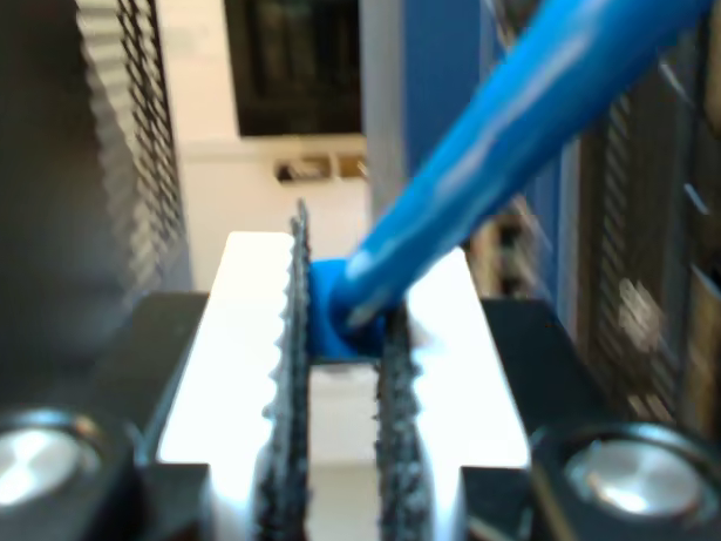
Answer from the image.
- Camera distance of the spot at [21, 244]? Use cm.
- 31.5cm
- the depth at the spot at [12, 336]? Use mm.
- 304mm
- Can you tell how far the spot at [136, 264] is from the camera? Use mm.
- 476mm
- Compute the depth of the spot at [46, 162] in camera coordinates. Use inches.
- 13.5in
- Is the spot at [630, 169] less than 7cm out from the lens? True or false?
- false
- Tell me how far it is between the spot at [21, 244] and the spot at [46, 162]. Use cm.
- 4.8cm
